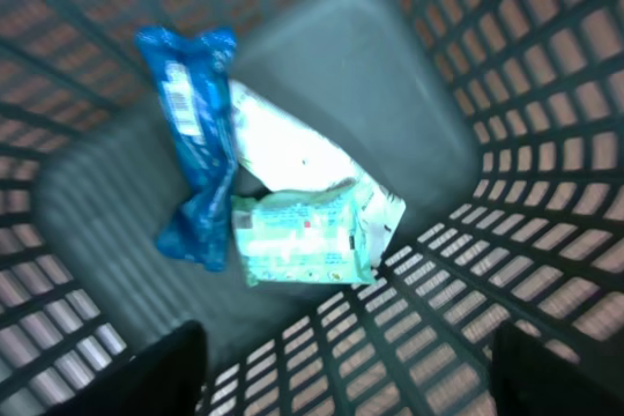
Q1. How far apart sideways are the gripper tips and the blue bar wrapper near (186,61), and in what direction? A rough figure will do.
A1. left by 10 cm

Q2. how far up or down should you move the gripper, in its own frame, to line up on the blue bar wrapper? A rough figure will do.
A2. up by 5 cm

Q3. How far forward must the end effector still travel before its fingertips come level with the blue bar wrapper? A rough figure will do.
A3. roughly 19 cm

